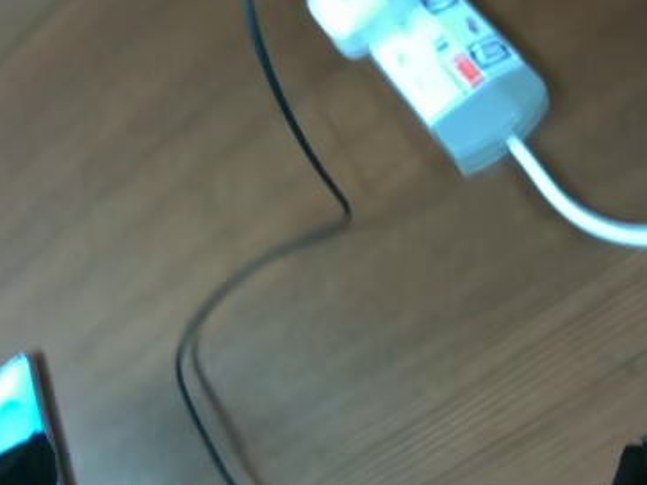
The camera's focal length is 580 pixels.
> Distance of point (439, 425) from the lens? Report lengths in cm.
31.2
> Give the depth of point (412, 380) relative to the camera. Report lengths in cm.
32.5
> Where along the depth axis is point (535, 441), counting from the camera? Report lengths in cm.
29.0
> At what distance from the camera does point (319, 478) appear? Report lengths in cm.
33.2
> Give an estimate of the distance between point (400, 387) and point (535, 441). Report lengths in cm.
7.7
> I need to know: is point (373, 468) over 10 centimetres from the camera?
Yes
